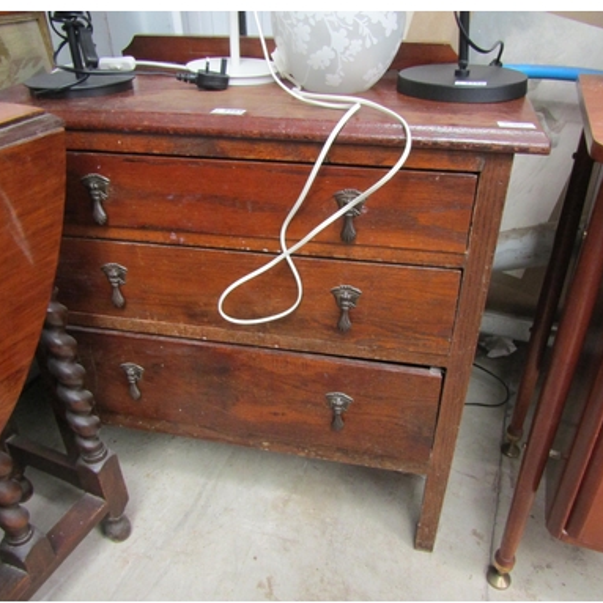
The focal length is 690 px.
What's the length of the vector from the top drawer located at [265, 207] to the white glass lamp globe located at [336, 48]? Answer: 295mm
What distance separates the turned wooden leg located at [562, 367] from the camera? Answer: 1143mm
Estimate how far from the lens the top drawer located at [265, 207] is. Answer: 1150mm
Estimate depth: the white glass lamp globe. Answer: 1157mm
